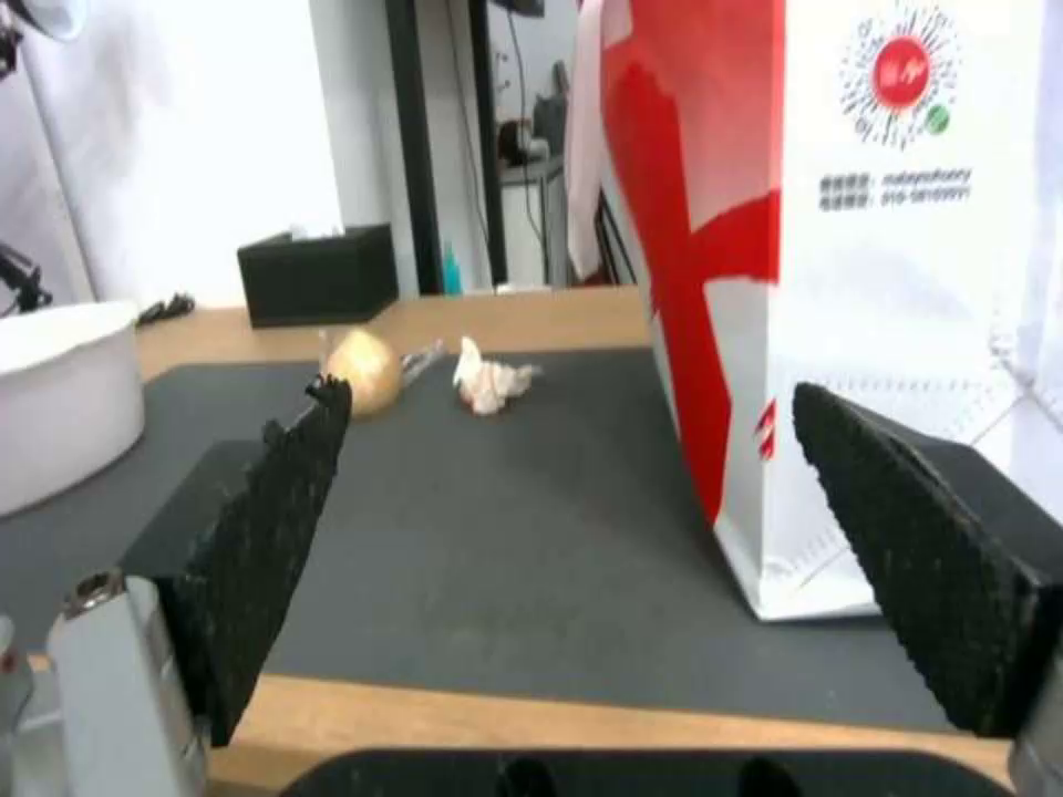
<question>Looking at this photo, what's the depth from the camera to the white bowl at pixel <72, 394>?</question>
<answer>That's 17.7 inches.</answer>
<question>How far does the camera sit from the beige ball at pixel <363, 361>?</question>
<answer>Around 20.6 inches.</answer>
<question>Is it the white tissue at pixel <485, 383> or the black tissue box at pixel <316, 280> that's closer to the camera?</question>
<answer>The white tissue is nearer.</answer>
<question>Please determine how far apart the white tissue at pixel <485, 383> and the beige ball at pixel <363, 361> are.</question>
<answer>Somewhere around 4.8 inches.</answer>
